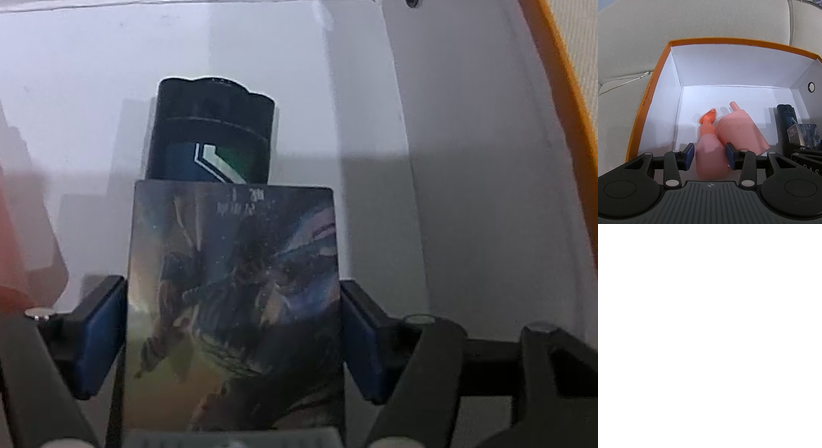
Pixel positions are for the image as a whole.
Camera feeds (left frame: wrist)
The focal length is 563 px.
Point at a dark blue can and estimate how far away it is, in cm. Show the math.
Position in the image: (209, 133)
Endpoints: (152, 125), (272, 133)
Apparent size = √((272 − 152)² + (133 − 125)²) = 120 px
Physical size ≈ 4.2 cm
Depth = focal length × physical size ÷ apparent size = 563 × 4.2 ÷ 120 = 19.7 cm
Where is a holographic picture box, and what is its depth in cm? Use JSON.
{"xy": [235, 297], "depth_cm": 12.4}
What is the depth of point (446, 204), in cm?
17.5
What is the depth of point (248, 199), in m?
0.133
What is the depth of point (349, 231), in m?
0.204
